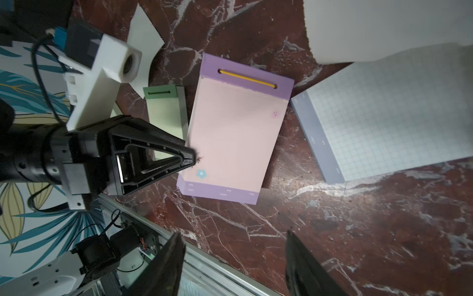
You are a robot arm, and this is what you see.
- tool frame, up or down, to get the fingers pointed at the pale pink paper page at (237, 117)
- Shift up.
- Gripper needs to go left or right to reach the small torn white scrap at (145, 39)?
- The answer is left.
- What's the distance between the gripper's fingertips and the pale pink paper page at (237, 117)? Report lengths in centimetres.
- Looks like 11.5 cm.
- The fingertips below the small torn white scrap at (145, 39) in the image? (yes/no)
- Yes.
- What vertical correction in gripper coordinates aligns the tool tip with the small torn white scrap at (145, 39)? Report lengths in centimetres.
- Shift 11.3 cm up.
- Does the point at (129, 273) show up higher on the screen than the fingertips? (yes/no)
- No.
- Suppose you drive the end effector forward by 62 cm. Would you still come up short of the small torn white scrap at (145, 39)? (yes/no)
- no
